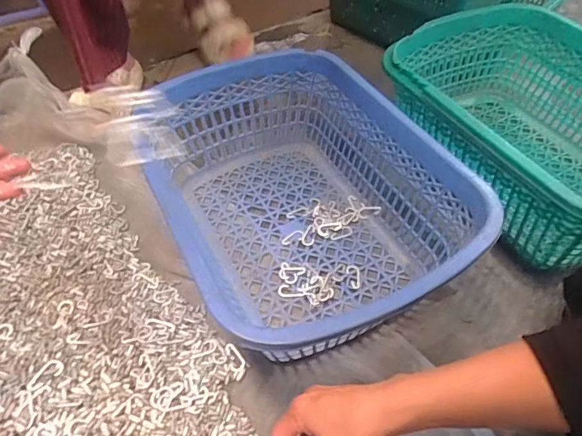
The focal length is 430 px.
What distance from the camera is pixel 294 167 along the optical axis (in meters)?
0.743

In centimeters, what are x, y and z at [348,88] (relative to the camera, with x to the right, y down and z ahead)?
(8.5, -19.3, 64.3)

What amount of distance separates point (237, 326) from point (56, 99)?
1.967 feet

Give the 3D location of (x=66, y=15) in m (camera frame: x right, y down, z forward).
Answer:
(-0.339, -0.306, 0.653)

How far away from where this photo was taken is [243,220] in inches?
26.23

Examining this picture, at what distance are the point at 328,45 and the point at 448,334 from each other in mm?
733

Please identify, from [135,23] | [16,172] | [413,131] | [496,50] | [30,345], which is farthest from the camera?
[135,23]

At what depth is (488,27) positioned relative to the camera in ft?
2.467

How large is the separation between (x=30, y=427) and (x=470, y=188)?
0.520 m

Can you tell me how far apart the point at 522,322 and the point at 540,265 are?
0.089m

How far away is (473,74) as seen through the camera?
810 millimetres

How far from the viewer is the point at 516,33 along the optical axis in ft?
2.526

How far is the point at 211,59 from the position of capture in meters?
0.873

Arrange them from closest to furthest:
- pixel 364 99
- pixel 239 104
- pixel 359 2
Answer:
1. pixel 364 99
2. pixel 239 104
3. pixel 359 2

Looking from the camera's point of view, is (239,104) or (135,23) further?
(135,23)

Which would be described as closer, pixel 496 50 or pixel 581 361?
pixel 581 361

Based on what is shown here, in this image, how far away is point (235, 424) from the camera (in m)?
0.478

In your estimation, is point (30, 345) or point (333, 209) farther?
point (333, 209)

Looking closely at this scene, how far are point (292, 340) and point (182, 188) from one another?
15.75 inches

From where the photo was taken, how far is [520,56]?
0.787 metres

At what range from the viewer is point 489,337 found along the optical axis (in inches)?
21.36

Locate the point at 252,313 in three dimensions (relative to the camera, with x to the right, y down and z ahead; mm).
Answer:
(-50, 125, 566)

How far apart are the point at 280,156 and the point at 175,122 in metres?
0.190
